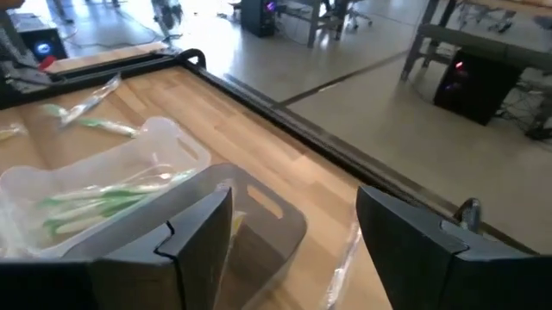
how far away is point (378, 125) from the camera in this shot
Give it in feet. Answer in JSON. Answer: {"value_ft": 7}
Guess how far point (287, 129) is from the lens. Give it in feet. Answer in JSON. Answer: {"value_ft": 2}
Let me know the depth of point (461, 36). Give it in feet. Answer in JSON. Answer: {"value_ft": 7}
Report the depth value at point (427, 44). Give it in feet. Answer in JSON. Answer: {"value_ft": 9}
Please tell me the depth of point (258, 18) as seen from the camera. Give it in feet. Answer in JSON. Answer: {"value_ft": 11}
What's the camera's distance to point (419, 150) (feet)? Answer in JSON. Answer: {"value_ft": 6}
What distance is there between point (419, 150) and point (287, 129) (feet)? Answer in JSON. Answer: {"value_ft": 6}
